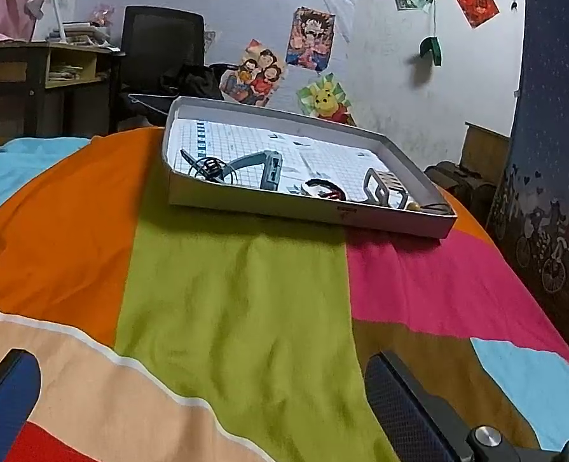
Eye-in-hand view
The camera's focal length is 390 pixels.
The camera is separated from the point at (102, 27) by 176.1 cm.
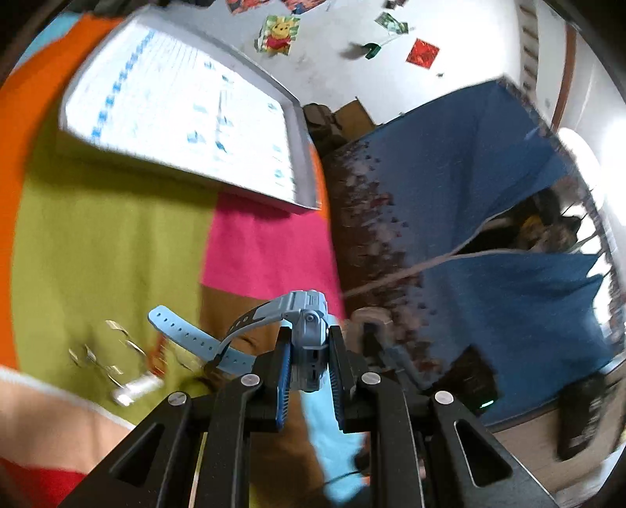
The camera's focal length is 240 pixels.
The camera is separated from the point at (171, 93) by 16.3 cm.
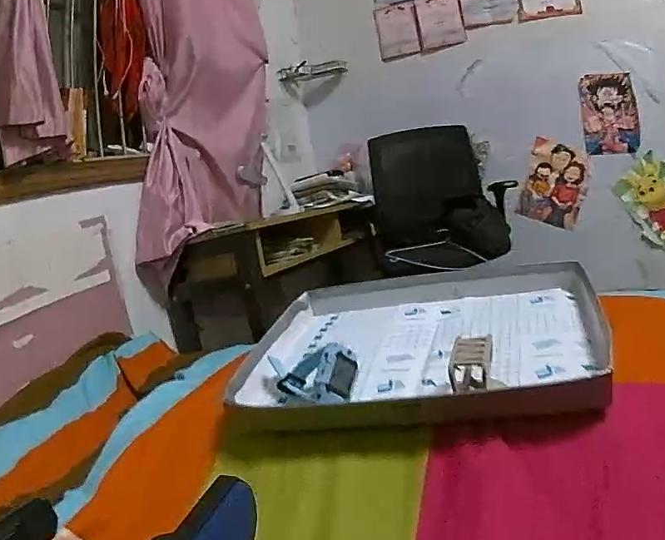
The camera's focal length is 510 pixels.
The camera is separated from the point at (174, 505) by 42.3 cm.
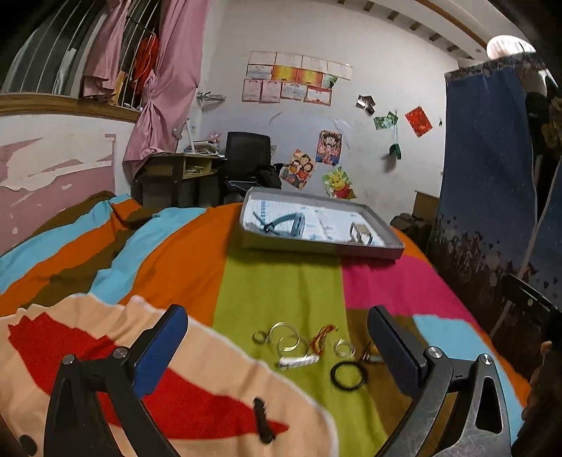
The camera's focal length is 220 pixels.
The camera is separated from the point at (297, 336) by 29.2 cm.
